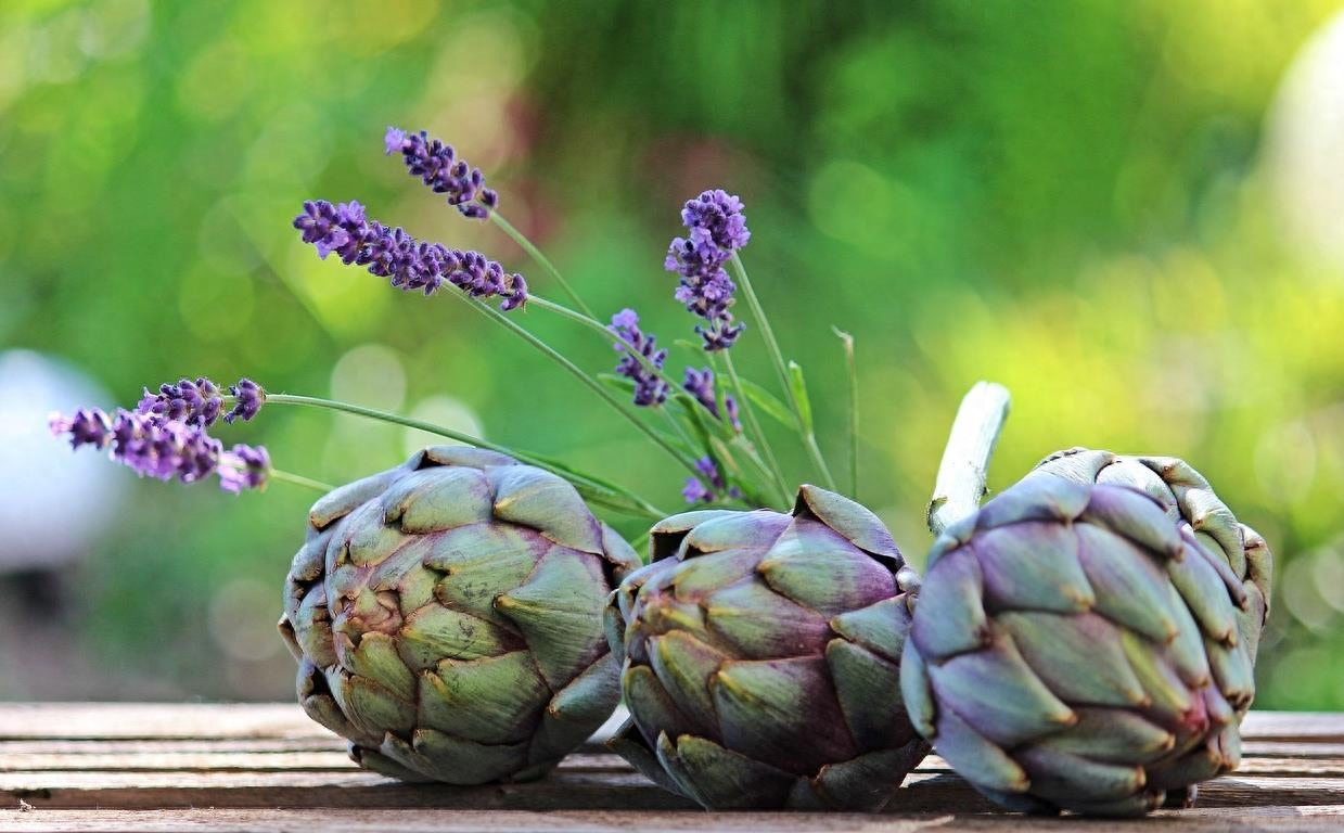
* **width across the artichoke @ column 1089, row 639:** 8 cm
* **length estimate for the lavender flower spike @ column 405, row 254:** 6 cm
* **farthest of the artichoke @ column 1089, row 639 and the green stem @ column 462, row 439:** The green stem
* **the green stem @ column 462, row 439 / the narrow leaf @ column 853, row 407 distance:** 11 cm
